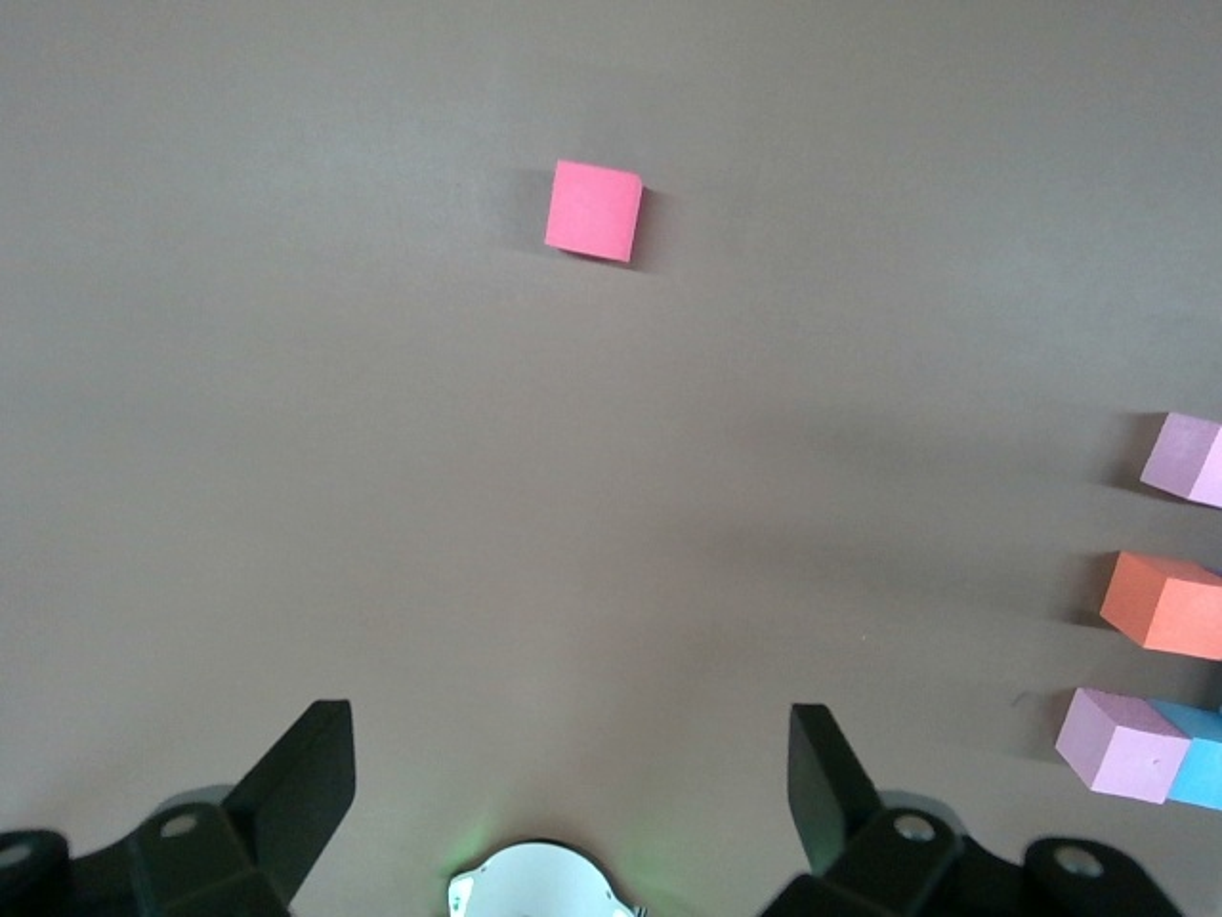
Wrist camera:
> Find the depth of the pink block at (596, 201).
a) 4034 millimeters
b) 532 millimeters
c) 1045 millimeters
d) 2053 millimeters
b)
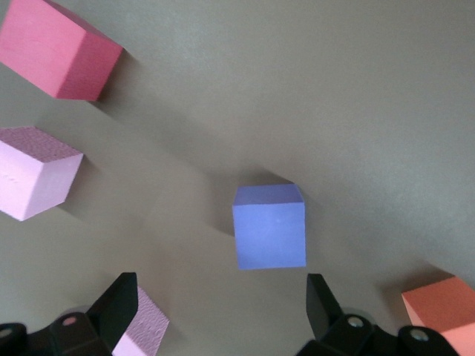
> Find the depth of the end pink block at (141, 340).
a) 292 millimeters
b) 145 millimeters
a)
